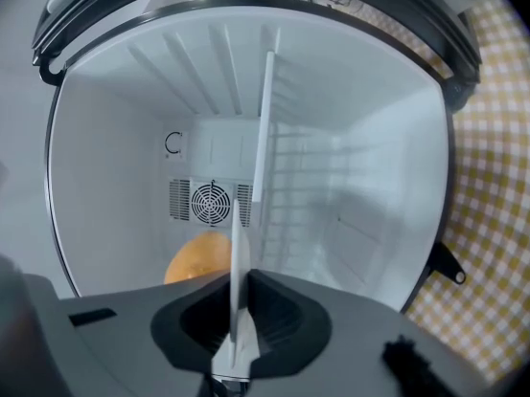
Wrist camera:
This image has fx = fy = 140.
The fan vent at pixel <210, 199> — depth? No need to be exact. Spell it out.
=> Twenty-nine centimetres.
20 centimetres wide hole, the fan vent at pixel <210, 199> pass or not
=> Yes.
